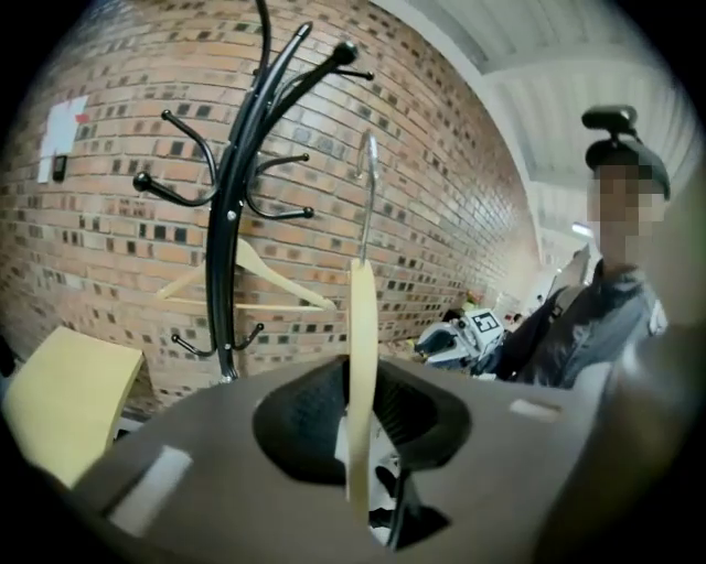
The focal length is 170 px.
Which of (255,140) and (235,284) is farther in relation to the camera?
(235,284)

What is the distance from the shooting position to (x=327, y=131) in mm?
417

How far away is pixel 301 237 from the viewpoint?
1.702 feet

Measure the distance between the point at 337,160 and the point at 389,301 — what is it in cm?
64.9

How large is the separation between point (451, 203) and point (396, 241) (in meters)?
0.409

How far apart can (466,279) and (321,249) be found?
1.100m

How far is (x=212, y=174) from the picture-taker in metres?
0.174

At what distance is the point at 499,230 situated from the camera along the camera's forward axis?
1144mm

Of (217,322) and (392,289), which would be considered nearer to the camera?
(217,322)

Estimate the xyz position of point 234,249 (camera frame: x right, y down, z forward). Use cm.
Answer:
(-19.7, -4.7, 23.6)

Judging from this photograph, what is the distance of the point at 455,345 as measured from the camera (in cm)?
31.2

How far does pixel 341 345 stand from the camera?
2.595 ft

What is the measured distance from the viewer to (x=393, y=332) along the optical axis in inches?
36.82

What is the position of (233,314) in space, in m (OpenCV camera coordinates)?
(-0.241, 0.072, 0.284)

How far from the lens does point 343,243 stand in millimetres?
592

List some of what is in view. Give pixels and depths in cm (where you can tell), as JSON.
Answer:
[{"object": "rack", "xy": [225, 220], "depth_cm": 20.1}, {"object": "hanger", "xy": [360, 332]}]

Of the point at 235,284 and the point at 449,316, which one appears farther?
the point at 449,316

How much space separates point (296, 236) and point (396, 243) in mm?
413
